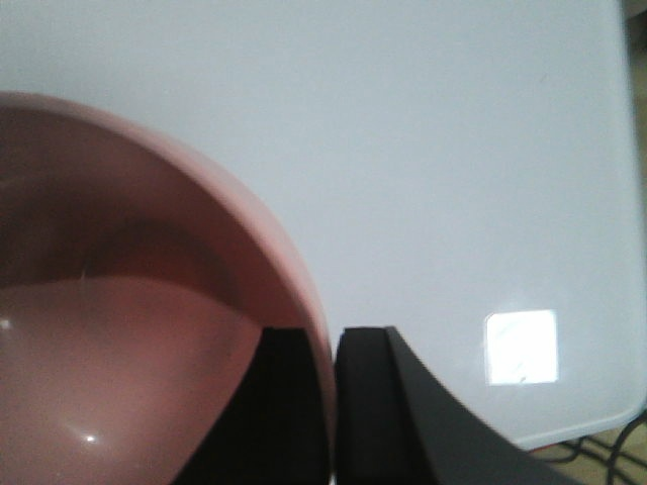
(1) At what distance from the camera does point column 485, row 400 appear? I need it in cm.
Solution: The camera is 35.7 cm from point column 485, row 400.
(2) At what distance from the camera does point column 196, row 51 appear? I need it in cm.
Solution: The camera is 29.4 cm from point column 196, row 51.
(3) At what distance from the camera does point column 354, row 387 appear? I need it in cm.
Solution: The camera is 9.2 cm from point column 354, row 387.
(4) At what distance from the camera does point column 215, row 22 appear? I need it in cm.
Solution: The camera is 29.9 cm from point column 215, row 22.
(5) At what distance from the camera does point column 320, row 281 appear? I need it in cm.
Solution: The camera is 31.6 cm from point column 320, row 281.
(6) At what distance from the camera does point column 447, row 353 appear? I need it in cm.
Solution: The camera is 34.8 cm from point column 447, row 353.
